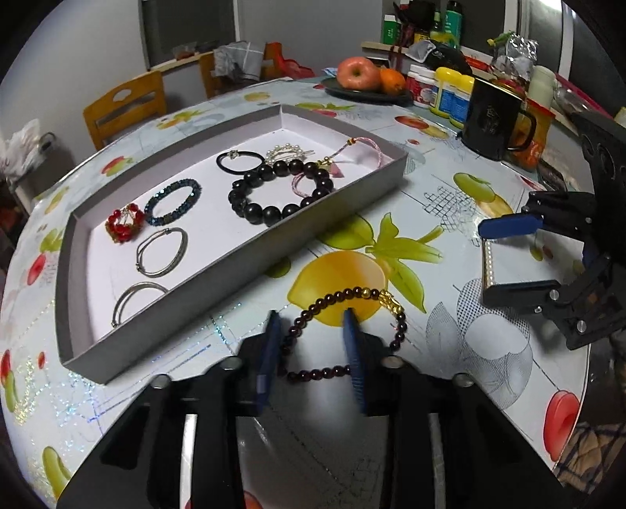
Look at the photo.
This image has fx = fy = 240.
Is the separation between the point at column 222, row 223 and the camera under 0.3 m?
Yes
Is the separation between the point at column 357, row 122 and the camera under 0.7 m?
Yes
Is the separation between the point at column 339, row 100 and the camera under 0.6 m?
Yes
